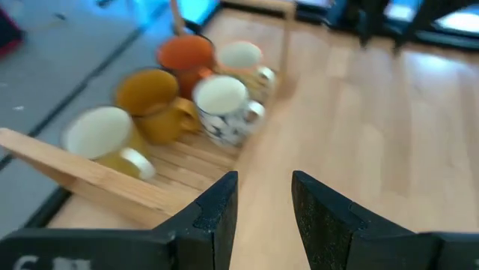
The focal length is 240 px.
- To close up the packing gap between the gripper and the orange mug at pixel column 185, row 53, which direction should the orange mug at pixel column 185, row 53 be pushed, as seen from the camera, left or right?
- Right.
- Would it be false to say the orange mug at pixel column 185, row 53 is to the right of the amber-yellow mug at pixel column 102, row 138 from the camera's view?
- No.
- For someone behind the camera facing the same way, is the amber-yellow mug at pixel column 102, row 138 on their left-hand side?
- Yes.
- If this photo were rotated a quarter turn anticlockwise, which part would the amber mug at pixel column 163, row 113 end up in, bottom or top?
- Bottom.
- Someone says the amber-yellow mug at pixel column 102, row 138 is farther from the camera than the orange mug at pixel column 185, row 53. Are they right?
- No.
